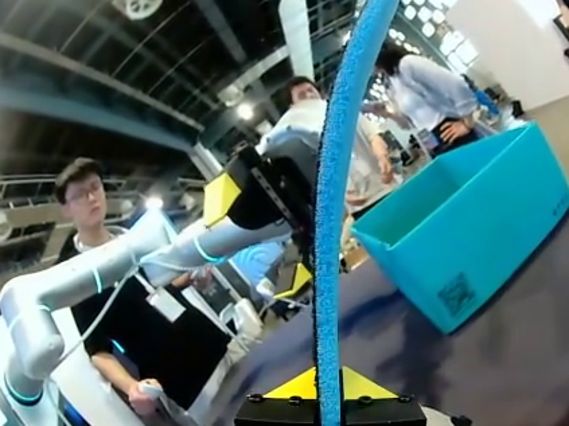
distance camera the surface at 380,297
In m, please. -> Depth: 0.547 m.
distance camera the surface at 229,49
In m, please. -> Depth: 5.297 m.
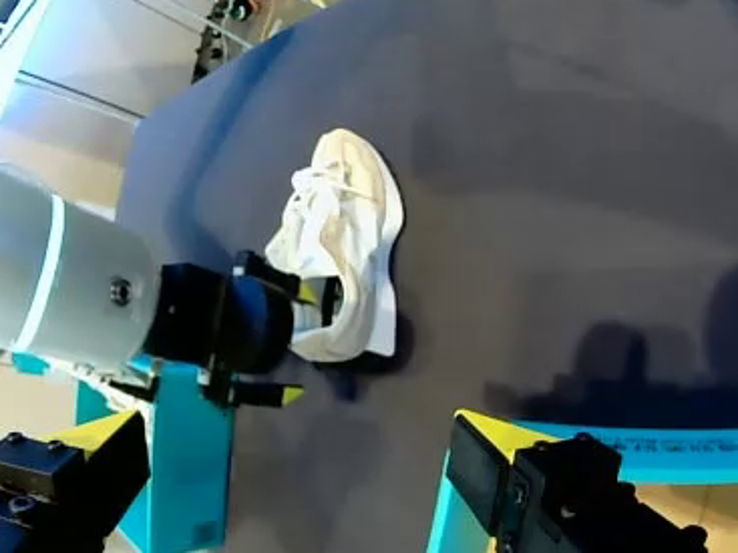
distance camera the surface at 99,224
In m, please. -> Depth: 0.210 m.
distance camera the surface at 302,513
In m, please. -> Depth: 0.498 m.
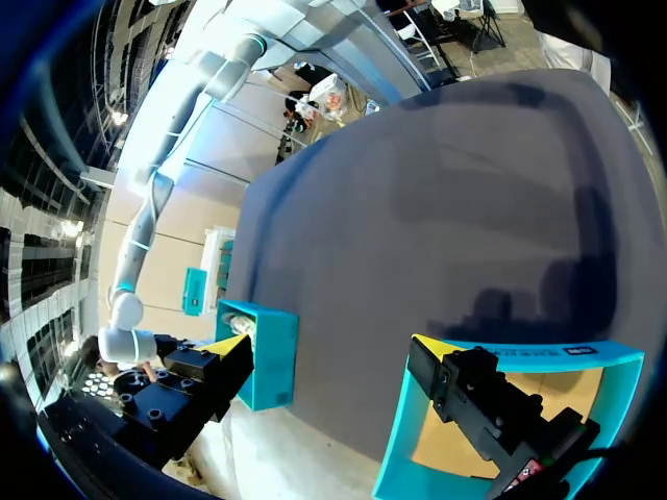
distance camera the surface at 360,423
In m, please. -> Depth: 0.408 m.
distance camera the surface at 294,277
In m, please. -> Depth: 0.686 m.
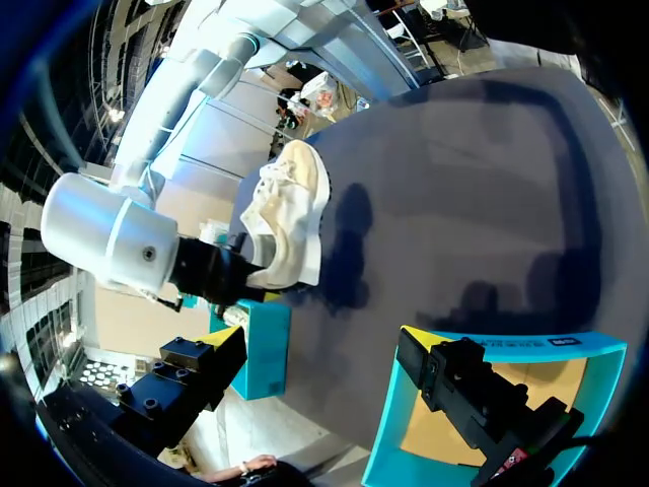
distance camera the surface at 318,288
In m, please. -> Depth: 0.569 m.
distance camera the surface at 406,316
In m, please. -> Depth: 0.389 m.
